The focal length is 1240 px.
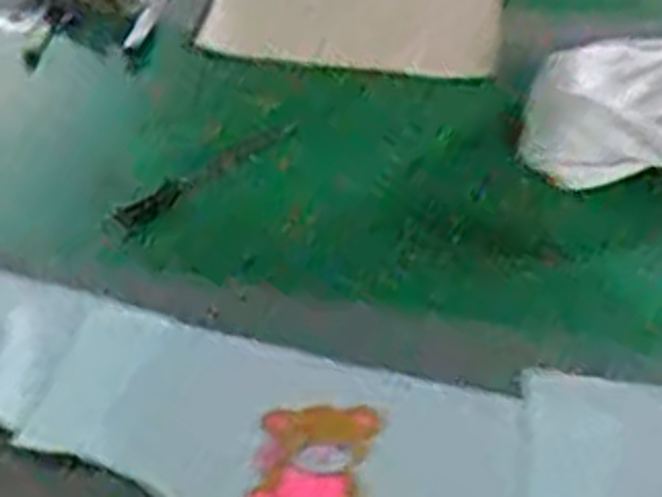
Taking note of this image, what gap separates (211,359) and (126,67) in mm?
297

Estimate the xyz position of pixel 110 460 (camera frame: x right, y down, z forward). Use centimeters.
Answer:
(-10.9, 10.4, 62.2)

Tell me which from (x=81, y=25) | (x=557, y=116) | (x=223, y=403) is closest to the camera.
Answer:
(x=223, y=403)

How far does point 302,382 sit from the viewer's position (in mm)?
671

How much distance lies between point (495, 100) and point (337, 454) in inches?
11.13

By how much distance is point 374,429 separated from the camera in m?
0.645

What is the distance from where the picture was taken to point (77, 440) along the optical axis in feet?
2.050

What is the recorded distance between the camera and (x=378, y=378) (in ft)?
2.182

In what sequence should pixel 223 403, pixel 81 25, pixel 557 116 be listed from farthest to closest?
pixel 81 25 > pixel 557 116 > pixel 223 403

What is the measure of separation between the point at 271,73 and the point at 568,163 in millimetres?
221

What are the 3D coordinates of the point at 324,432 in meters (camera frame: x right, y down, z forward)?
(-0.003, 0.093, 0.642)

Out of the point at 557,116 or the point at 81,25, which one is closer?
the point at 557,116

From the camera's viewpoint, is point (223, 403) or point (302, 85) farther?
point (302, 85)

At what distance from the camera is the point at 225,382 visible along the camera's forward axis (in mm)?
668

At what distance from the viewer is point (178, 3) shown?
0.946 metres

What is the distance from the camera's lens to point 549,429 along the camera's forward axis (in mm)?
658

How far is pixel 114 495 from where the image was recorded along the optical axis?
1.998 feet

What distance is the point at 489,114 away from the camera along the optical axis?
80.0cm

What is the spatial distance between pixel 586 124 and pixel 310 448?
28.7 centimetres

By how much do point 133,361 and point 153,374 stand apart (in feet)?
0.043

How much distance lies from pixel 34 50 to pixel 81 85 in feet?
0.148

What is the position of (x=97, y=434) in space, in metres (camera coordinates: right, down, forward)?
(-0.116, 0.092, 0.627)
